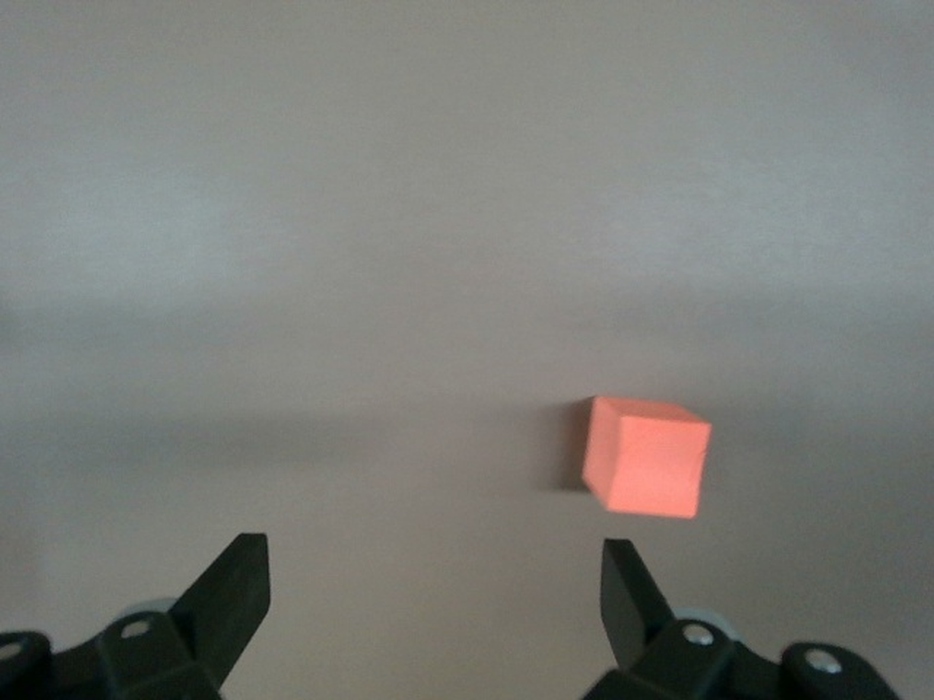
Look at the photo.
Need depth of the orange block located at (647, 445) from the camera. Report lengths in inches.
About 13.9 in

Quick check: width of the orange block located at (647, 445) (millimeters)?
About 77 mm

